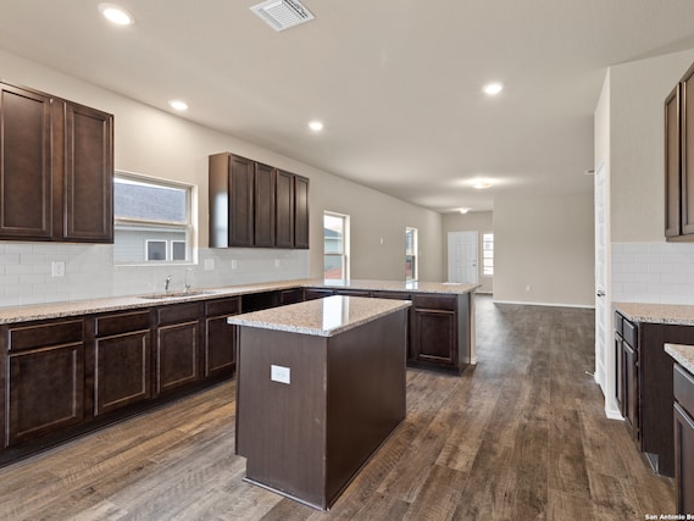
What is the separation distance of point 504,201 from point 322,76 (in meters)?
7.15

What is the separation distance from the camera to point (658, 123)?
2.69 m

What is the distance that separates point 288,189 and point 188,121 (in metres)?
1.34

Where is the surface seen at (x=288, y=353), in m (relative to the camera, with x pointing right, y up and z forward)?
(-0.29, -0.47, 1.98)

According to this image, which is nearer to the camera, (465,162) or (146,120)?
(146,120)

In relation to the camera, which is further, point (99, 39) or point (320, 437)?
point (99, 39)

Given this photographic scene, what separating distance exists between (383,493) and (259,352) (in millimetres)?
959

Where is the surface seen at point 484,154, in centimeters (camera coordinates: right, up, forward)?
(188, 145, 525)

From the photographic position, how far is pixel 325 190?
640cm

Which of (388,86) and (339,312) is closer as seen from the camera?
(339,312)

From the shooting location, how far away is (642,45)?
252cm

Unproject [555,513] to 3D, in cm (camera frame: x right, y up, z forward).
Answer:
(97, -118, 179)

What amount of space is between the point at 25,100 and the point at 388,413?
3.09 m

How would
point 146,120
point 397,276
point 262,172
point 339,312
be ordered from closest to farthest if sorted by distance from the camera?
point 339,312, point 146,120, point 262,172, point 397,276

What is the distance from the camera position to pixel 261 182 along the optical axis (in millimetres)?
4489

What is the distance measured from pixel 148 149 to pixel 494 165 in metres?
4.66

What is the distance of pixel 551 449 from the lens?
2.37m

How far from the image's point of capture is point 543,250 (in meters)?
8.70

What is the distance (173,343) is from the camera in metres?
3.19

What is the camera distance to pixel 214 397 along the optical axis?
11.1 ft

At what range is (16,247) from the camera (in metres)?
2.80

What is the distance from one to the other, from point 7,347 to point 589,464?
3.37m

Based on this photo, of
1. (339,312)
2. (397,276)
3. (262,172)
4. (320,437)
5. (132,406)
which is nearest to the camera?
(320,437)
